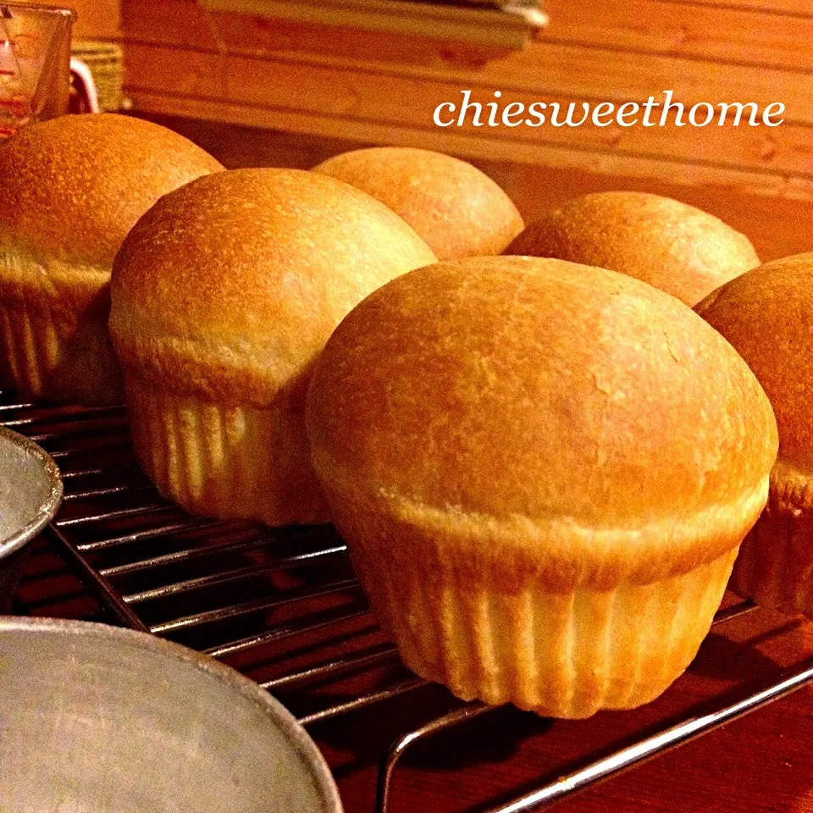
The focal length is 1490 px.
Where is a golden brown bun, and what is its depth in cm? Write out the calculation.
Location: (540, 477)
Endpoints: (384, 287), (689, 660)
Size in the image = sqrt((689 - 384)^2 + (660 - 287)^2) = 482 px
Actual size: about 10.0 cm
Depth = focal length * actual size / size in the image = 1490 * 10.0 / 482 = 30.9 cm
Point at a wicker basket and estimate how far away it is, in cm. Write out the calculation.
Location: (103, 70)
Endpoints: (89, 40), (119, 109)
Size in the image = sqrt((119 - 89)^2 + (109 - 40)^2) = 75 px
Actual size: about 3.9 cm
Depth = focal length * actual size / size in the image = 1490 * 3.9 / 75 = 77.5 cm
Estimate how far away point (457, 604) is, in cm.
31.7
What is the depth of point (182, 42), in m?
0.94
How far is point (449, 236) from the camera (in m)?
0.41
